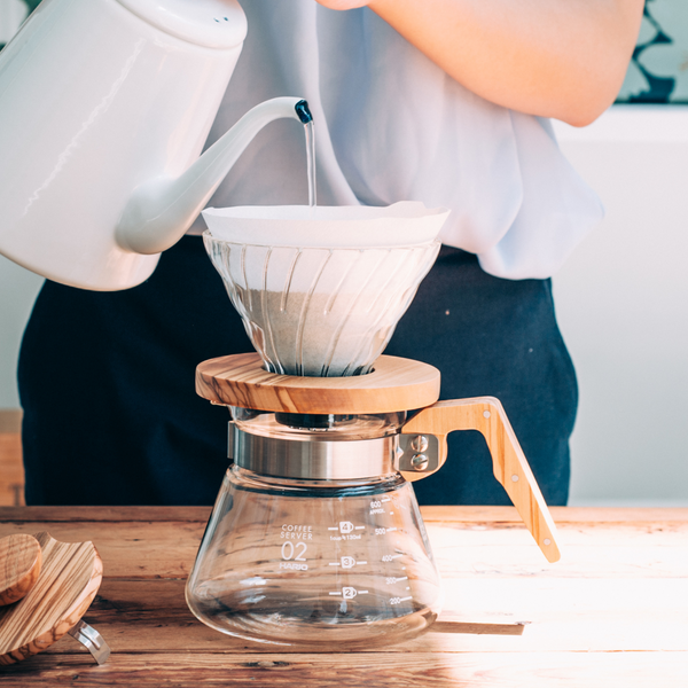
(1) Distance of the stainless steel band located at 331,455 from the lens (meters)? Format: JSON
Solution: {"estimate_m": 0.577}
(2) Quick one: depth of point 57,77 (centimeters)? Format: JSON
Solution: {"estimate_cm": 57.4}
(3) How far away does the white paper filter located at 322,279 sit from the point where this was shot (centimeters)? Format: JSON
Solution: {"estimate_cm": 56.1}
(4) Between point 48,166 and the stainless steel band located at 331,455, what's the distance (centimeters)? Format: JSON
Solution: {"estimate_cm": 19.9}
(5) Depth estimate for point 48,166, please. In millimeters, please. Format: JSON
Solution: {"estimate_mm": 578}
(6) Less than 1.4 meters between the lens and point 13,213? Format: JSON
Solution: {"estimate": true}
